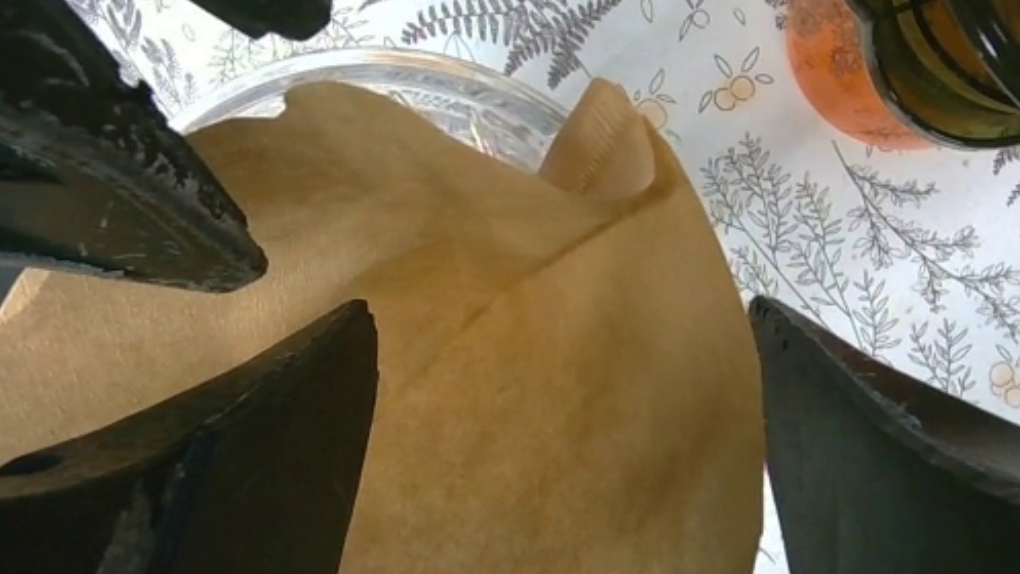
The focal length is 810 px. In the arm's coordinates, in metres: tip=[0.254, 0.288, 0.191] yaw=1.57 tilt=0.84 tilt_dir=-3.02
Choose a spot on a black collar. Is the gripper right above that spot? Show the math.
Black collar: at (883, 25)
Going straight down, the gripper lands at: (621, 250)
Error right in the image ≈ 0.067 m
Error up in the image ≈ 0.060 m
Image right, in the arm's axes = (cos(yaw), sin(yaw)) = (cos(1.57), sin(1.57)) = (0.001, 1.000)
Image up, in the arm's axes = (-sin(yaw), cos(yaw)) = (-1.000, 0.001)
Move = error right × image right + error up × image up = 0.067 × (0.001, 1.000) + 0.060 × (-1.000, 0.001) = (-0.060, 0.067) m
Target = tip + move = (0.254, 0.288) + (-0.060, 0.067) = (0.194, 0.355) m
Distance to move = √((-0.060)² + 0.067²) = 0.090 m
Lined up (within 0.02 m)? 0.090 ≥ 0.02, so no
